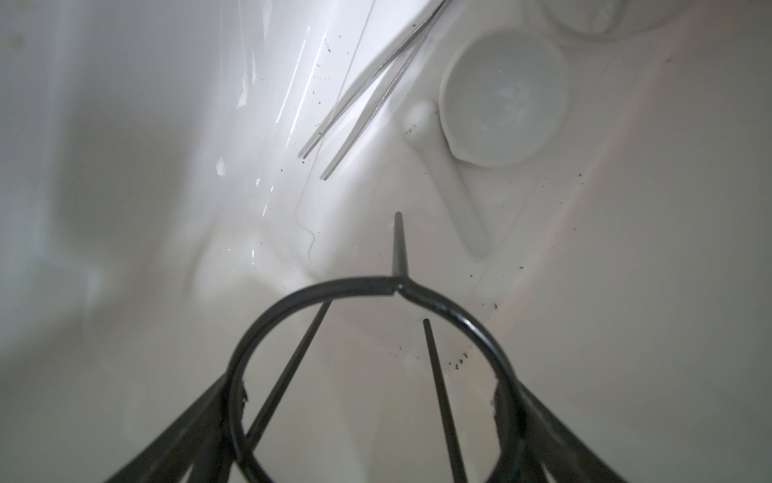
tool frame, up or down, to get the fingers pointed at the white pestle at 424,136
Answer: up
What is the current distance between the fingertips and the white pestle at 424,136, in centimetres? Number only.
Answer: 13.0
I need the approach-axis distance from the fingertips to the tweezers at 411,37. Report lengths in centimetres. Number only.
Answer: 13.0
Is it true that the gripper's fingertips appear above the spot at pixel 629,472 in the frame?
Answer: yes
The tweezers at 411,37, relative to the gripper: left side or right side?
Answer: right
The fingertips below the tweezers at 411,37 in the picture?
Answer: yes
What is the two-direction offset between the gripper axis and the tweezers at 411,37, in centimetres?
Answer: right by 2.7; up by 11.3
